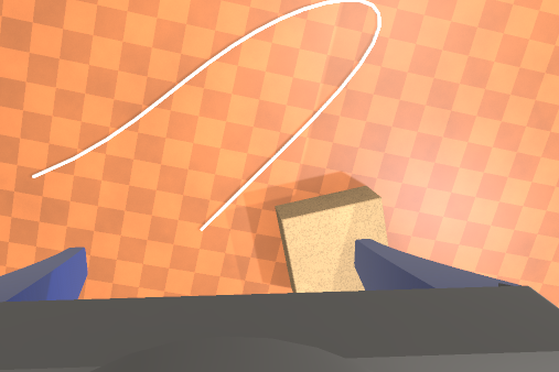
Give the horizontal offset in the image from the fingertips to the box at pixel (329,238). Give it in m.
right: 0.096

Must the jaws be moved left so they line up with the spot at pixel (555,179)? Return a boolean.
false

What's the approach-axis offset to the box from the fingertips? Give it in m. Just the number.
0.208

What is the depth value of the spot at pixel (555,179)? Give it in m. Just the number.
0.405

